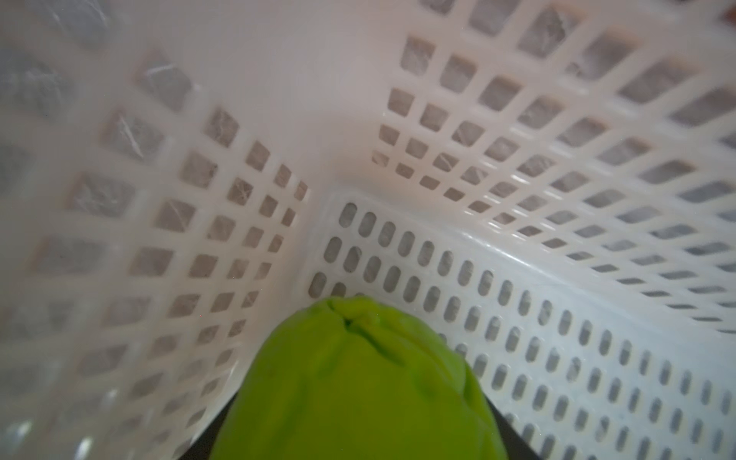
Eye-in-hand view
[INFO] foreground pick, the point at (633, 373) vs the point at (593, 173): the point at (593, 173)
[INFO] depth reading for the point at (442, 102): 6.3 centimeters
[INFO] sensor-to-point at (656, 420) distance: 11.0 centimeters
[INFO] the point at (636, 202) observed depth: 6.7 centimeters
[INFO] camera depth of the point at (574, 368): 11.1 centimeters
